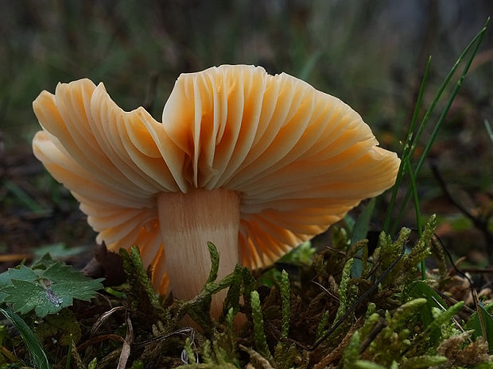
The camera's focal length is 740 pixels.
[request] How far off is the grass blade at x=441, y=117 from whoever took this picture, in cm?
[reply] 13.0 cm
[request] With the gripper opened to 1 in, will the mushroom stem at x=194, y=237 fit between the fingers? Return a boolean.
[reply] True
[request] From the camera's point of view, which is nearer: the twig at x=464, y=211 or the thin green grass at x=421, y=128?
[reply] The thin green grass
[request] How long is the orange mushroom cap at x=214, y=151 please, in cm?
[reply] 5.9 cm
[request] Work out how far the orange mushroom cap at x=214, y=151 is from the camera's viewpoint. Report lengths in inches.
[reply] 4.6 in
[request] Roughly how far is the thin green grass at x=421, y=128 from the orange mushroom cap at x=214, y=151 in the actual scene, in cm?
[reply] 3.8 cm
